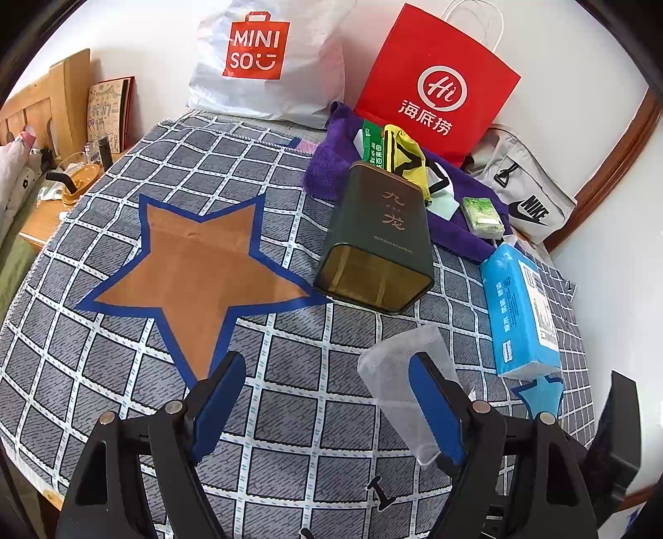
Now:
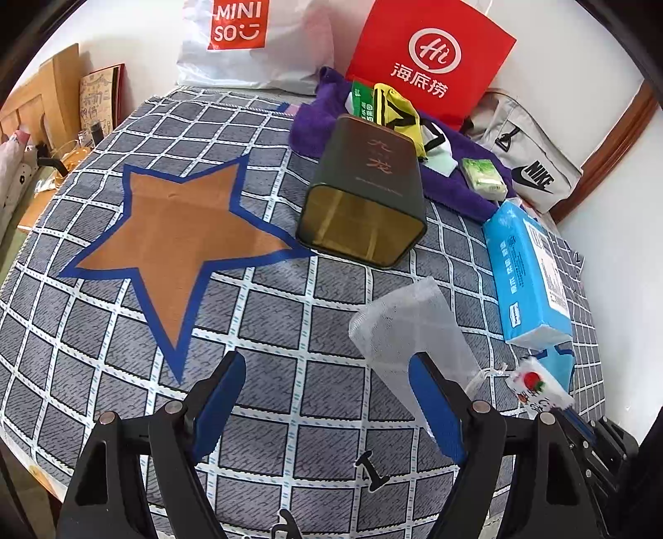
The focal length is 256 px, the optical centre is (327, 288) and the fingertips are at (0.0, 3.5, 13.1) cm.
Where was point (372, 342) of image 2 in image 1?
[381, 380]
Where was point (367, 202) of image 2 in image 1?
[382, 260]
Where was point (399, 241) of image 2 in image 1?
[407, 292]
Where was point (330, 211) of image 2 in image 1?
[343, 258]
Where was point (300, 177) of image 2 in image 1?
[314, 221]
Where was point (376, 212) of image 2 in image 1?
[388, 265]
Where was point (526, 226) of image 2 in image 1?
[521, 267]
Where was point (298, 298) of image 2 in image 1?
[317, 343]
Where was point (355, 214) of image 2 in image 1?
[367, 262]
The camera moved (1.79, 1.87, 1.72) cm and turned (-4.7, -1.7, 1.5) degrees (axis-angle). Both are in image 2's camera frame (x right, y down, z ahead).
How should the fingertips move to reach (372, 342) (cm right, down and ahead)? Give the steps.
Same point in image 1: (381, 380)
Lens distortion: too large to triangulate
Estimated depth ≈ 16.7 cm
Right of the camera = (x - centre x) · depth / focal length = (372 - 327) · 16.7 / 256 = 2.9 cm
Down from the camera = (y - centre y) · depth / focal length = (342 - 288) · 16.7 / 256 = 3.5 cm
Offset = (right, down, depth) - fingertips = (2.9, 3.5, 16.7) - (0.0, 3.5, 13.1) = (2.9, 0.0, 3.6) cm
Would the fingertips close on that exact spot? no
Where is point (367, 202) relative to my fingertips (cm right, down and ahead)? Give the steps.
Same point in image 1: (382, 260)
Lens distortion: too large to triangulate
Estimated depth ≈ 14.4 cm
Right of the camera ≈ 2.4 cm
Down from the camera ≈ -5.1 cm
Offset = (right, down, depth) - fingertips = (2.4, -5.1, 14.4) - (0.0, 3.5, 13.1) = (2.4, -8.6, 1.3) cm
Would the fingertips close on that exact spot? no
